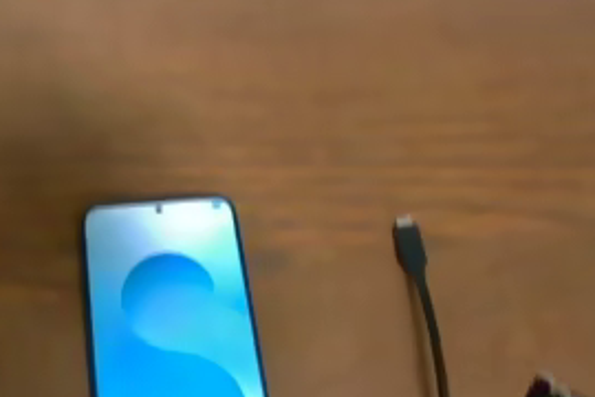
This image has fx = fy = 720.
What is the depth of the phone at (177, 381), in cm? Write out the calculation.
Actual size ≈ 7.3 cm
Opposite edges: (94, 389), (263, 374)
Apparent size = √((263 − 94)² + (389 − 374)²) = 170 px
Depth = focal length × actual size ÷ apparent size = 720 × 7.3 ÷ 170 = 30.9 cm
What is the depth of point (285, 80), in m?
0.40
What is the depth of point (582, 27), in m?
0.46
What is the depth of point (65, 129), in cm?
36.7
